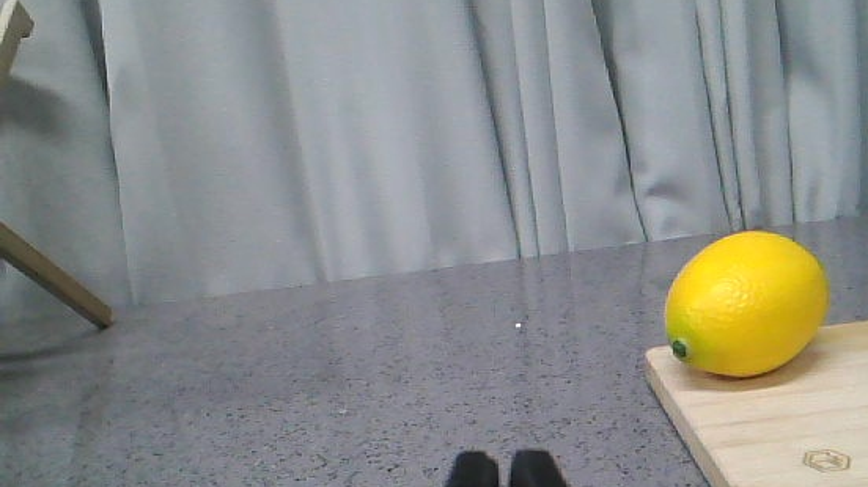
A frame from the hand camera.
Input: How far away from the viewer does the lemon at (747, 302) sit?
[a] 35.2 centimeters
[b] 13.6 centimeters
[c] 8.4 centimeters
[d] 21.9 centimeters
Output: a
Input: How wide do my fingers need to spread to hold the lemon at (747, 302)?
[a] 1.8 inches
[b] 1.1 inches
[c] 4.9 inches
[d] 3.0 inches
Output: d
